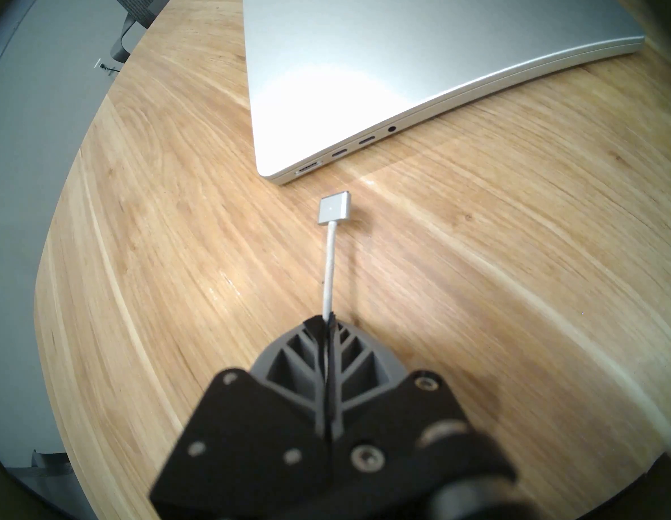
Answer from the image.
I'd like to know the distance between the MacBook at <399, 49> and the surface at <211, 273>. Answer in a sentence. The distance is about 16.7 cm.
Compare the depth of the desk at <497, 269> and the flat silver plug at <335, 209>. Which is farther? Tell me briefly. The flat silver plug, I'd say.
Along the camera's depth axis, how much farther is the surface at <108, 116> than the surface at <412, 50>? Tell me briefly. 20.7 cm farther.
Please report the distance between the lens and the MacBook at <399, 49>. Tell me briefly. Maybe 12.1 cm.
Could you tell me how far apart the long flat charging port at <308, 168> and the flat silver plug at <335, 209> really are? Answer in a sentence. I'd say 3.3 cm.
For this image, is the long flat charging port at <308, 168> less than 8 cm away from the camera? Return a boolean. false
